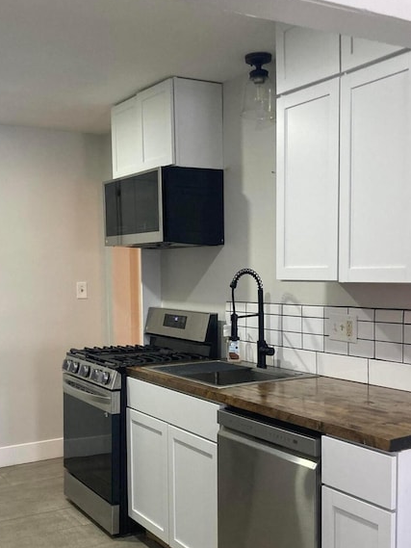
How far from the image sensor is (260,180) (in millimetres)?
3305

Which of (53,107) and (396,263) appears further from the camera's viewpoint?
(53,107)

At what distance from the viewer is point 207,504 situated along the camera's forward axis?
2560mm

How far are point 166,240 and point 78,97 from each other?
1020mm

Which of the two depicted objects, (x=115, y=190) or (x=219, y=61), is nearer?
(x=219, y=61)

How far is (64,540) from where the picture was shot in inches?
123

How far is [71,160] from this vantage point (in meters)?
4.64

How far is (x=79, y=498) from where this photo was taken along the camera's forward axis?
138 inches

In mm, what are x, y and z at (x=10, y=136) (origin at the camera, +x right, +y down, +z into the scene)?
(-1300, -912, 4390)

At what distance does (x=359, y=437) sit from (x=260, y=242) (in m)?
1.59

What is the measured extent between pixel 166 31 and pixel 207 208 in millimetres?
1017

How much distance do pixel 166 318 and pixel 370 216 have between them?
1851 mm

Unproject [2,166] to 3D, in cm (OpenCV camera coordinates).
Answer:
(-135, -71, 436)

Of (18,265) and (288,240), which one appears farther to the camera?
(18,265)

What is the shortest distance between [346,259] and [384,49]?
2.33 feet

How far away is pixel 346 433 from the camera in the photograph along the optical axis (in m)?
1.89

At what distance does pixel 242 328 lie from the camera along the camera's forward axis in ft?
11.1

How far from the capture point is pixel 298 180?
2613 mm

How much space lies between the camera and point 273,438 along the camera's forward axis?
215cm

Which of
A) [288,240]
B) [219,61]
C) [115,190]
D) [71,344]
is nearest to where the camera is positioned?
[288,240]

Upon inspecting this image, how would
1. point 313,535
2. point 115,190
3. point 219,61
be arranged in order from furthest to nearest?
point 115,190 > point 219,61 > point 313,535

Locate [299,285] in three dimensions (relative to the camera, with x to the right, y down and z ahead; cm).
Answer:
(43, 5, 304)

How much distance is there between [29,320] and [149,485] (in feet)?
6.15
